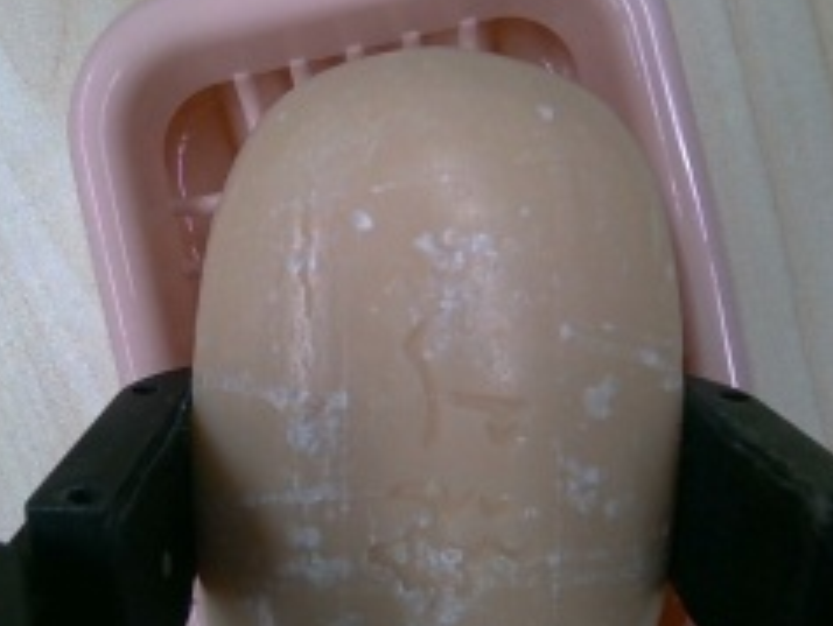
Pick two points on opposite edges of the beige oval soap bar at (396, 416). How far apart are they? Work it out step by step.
True size ≈ 4.8 cm
Edges: (197, 416), (677, 416)
Apparent size = 677 - 197 = 480 px
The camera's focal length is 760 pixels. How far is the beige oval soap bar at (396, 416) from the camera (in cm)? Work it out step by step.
Depth = focal length × true size / apparent size = 760 × 4.8 / 480 = 7.6 cm
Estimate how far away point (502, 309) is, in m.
0.069
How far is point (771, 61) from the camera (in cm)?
13.4
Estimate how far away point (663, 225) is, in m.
0.079
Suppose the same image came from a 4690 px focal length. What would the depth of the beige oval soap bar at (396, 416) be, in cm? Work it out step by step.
Depth = focal length × true size / apparent size = 4690 × 4.8 / 480 = 46.9 cm
